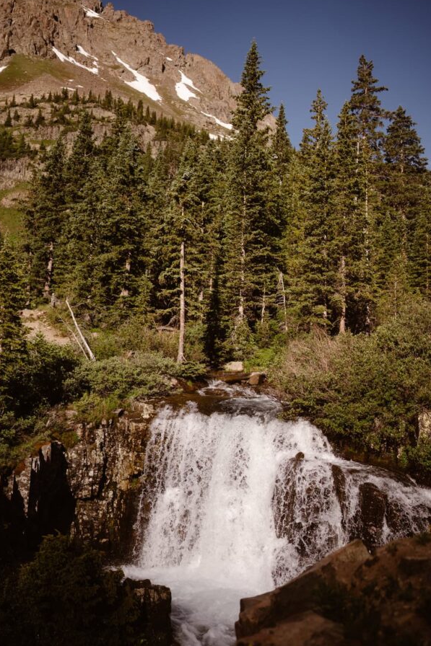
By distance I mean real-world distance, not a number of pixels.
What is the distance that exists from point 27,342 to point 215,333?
49.6 ft

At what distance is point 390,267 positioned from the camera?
32.7 m

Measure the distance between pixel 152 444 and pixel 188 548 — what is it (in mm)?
4148

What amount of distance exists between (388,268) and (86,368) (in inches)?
1084

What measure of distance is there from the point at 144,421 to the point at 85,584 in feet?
26.5

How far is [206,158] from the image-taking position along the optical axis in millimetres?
42142

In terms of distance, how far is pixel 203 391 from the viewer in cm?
2128

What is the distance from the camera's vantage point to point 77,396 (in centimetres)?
1877

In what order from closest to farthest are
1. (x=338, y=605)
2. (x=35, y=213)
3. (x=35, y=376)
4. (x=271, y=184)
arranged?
(x=338, y=605)
(x=35, y=376)
(x=271, y=184)
(x=35, y=213)

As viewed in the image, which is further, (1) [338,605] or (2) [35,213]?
(2) [35,213]

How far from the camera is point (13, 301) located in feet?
52.5

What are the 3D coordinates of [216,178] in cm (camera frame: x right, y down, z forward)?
(9, -1656, 4319)

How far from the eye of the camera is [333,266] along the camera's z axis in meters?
27.0

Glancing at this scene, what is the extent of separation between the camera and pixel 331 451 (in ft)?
47.9

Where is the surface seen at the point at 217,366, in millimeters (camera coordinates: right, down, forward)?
(159, 3084, 27282)

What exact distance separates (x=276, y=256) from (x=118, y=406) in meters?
20.7

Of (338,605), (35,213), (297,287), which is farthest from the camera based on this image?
(35,213)

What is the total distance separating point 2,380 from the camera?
643 inches

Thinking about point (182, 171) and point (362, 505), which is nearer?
point (362, 505)

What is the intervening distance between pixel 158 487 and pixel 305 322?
16942mm

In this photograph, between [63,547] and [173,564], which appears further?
[173,564]

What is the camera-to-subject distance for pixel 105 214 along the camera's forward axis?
106 feet

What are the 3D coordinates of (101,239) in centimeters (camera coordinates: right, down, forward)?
(-985, -723, 3284)
